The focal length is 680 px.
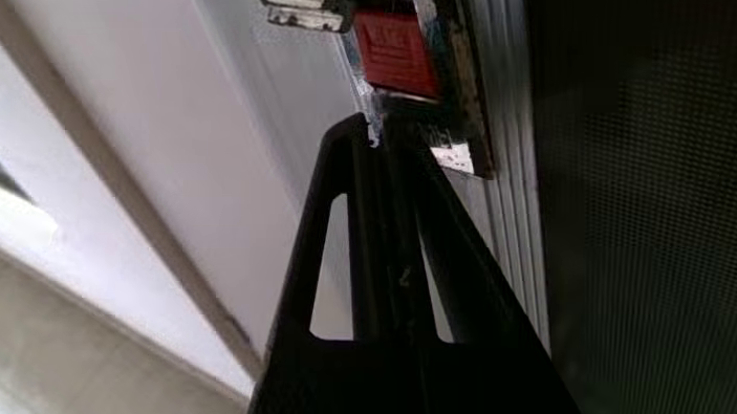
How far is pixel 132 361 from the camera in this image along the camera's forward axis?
1.798 m

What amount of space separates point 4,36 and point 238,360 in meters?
0.782

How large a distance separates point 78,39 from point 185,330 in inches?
31.88

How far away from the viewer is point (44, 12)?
2.379ft

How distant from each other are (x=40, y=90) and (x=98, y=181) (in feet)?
0.553

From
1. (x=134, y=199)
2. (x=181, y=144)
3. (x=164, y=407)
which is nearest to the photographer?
(x=181, y=144)

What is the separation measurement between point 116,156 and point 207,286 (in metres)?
0.325

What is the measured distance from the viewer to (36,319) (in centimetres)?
196.8

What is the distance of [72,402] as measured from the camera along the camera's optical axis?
5.807ft

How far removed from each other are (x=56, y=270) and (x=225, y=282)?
912 mm

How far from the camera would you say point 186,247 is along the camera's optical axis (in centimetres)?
108.7

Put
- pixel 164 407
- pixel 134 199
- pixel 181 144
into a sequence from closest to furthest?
pixel 181 144 < pixel 134 199 < pixel 164 407

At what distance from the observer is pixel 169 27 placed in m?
0.596

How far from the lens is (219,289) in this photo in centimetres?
115.5

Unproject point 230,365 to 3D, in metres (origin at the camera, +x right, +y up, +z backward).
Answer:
(-0.286, -0.322, -1.398)

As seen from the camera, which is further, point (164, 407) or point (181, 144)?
point (164, 407)

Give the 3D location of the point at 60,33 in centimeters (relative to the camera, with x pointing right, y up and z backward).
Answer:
(-35.5, 20.0, -74.6)

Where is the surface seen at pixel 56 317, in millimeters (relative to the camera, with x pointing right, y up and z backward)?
(-917, -323, -1956)

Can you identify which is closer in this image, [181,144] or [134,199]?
[181,144]

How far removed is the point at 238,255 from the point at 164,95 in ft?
1.047

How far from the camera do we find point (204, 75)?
0.626m

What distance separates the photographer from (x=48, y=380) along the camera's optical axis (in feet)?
5.998
